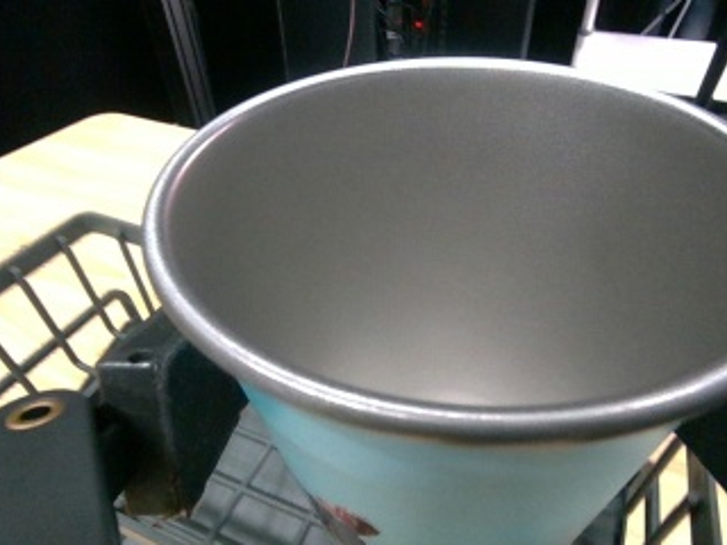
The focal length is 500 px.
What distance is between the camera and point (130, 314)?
0.804 ft

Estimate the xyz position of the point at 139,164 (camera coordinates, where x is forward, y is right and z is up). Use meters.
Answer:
(0.456, -0.200, 0.097)

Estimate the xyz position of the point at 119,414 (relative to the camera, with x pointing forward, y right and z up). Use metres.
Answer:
(0.069, -0.033, -0.019)

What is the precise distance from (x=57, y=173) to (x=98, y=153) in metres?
0.04

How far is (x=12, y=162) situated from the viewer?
1.534 ft

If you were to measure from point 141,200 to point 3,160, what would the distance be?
16.9 centimetres

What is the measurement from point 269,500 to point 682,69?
159.0 centimetres

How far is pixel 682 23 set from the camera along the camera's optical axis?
1.67m

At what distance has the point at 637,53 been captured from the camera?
1.39 metres

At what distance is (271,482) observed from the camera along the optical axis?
0.20 metres

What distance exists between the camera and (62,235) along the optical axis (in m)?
0.20

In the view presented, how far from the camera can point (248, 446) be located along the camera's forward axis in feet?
0.69

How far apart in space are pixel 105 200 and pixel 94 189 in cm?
2.3

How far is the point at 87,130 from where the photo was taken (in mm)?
515

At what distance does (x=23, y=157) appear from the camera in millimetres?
472

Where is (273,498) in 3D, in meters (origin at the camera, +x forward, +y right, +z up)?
(0.194, -0.035, -0.088)
